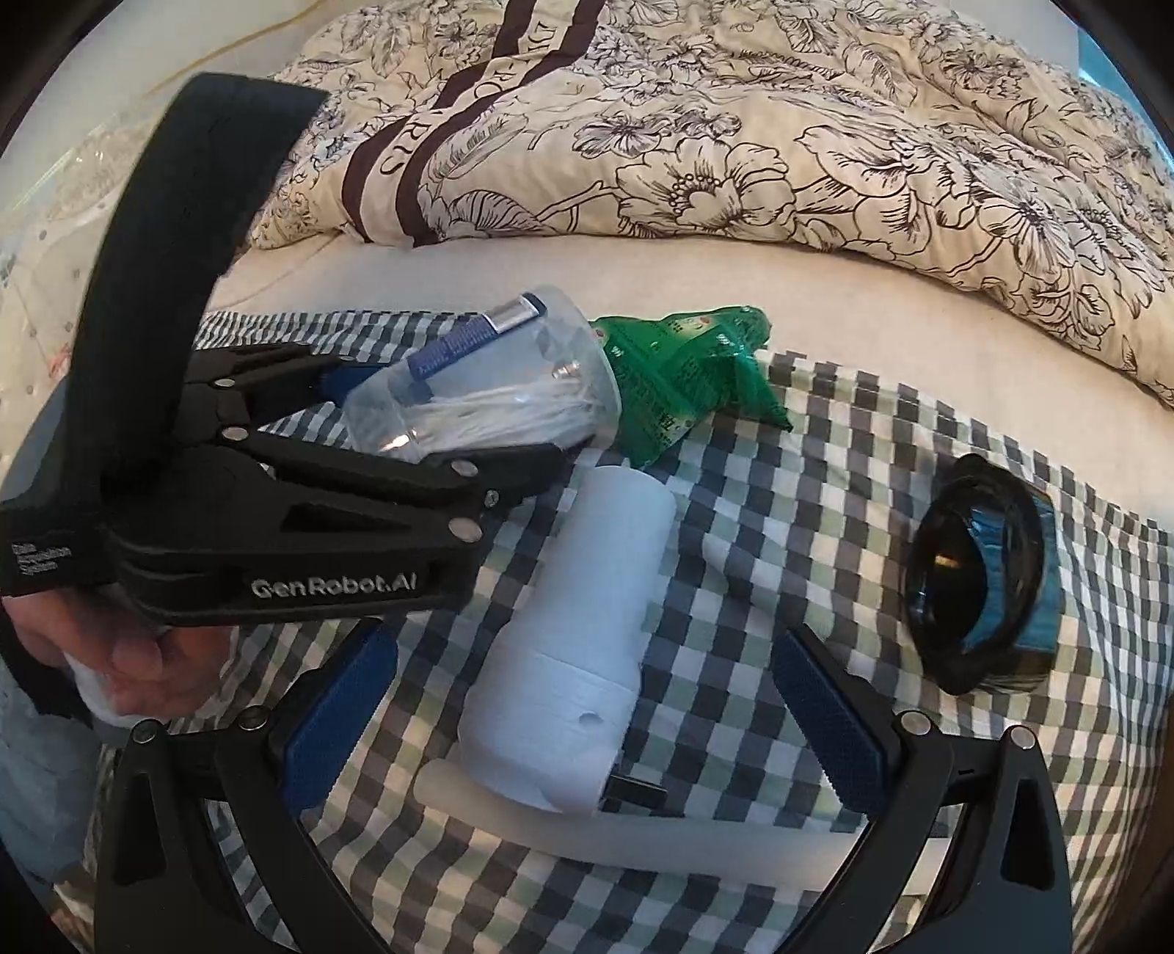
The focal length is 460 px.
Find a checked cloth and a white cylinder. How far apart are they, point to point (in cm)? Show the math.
Checked cloth: at (807, 478), depth ≈ 15.0 cm
White cylinder: at (579, 624), depth ≈ 11.1 cm
Difference across the image ≈ 9.0 cm
Depth difference = 15.0 − 11.1 = 3.9 cm
Distance = √(difference across the image² + depth difference²) = √(9.0² + 3.9²) = 9.8 cm
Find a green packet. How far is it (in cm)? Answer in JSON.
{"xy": [676, 366], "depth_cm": 14.7}
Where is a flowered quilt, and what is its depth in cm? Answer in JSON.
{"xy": [734, 147], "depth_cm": 19.5}
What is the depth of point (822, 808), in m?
0.095
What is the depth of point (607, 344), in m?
0.162
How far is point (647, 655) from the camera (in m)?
0.132
